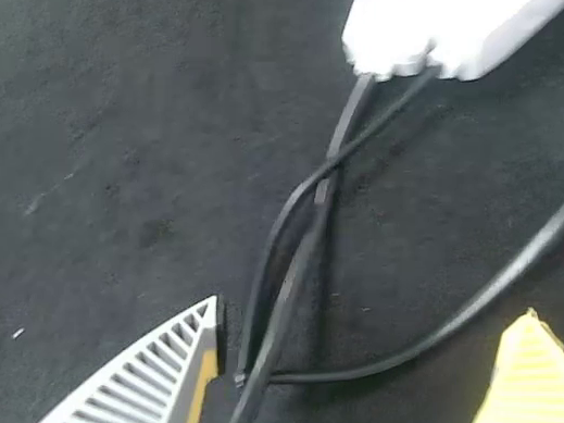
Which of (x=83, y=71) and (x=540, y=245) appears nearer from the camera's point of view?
(x=540, y=245)

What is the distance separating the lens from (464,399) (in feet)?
0.485

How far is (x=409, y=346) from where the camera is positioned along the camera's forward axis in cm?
15.4

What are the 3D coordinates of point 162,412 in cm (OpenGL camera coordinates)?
(-2.1, -3.6, -8.7)

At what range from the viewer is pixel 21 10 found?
23.7cm

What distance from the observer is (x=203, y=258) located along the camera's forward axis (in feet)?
0.578

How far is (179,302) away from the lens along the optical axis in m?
0.171

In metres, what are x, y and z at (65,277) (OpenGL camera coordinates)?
(-0.082, -0.025, -0.181)

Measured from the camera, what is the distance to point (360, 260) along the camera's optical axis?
0.167m

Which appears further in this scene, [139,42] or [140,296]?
[139,42]

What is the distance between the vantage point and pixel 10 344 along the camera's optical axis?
6.89 inches

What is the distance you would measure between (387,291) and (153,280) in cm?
8.2

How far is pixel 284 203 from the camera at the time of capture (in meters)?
0.179

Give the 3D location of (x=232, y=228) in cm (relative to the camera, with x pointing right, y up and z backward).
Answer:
(-1.8, -0.6, -17.9)

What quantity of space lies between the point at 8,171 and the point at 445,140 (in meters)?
0.175

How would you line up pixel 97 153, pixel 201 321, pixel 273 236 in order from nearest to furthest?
1. pixel 201 321
2. pixel 273 236
3. pixel 97 153

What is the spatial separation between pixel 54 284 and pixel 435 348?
13.6 cm

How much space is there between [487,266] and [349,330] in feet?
0.156

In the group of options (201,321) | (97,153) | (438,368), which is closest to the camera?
(201,321)

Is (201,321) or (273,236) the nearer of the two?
(201,321)

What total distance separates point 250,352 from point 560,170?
4.63 inches

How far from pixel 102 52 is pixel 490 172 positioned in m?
0.168

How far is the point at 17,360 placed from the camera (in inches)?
6.78
